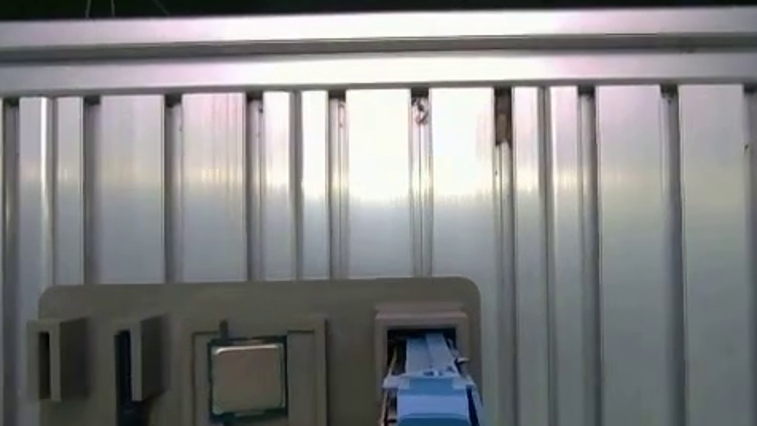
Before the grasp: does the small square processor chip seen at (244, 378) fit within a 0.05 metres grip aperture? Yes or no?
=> Yes.
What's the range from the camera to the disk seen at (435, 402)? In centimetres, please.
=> 14.5
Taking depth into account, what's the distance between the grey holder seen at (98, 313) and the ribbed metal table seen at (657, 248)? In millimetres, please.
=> 267
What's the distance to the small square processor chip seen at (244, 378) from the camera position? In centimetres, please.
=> 28.4
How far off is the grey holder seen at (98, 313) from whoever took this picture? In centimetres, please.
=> 29.5
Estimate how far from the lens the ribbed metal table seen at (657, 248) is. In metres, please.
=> 0.303
